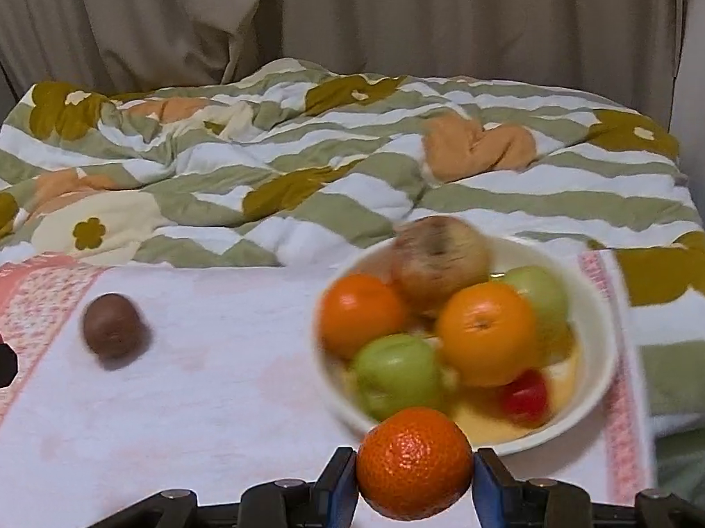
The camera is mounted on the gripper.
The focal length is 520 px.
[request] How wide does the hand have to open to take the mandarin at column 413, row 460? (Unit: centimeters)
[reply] 3.1
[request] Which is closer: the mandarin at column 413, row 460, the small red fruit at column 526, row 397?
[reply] mandarin
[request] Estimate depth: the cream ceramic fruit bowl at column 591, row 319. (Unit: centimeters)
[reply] 33.8
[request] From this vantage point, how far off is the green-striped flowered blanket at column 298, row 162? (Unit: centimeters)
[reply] 92.3
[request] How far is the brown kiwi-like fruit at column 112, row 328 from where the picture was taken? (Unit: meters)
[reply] 0.343
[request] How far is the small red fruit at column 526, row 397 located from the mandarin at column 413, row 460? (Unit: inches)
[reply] 7.1
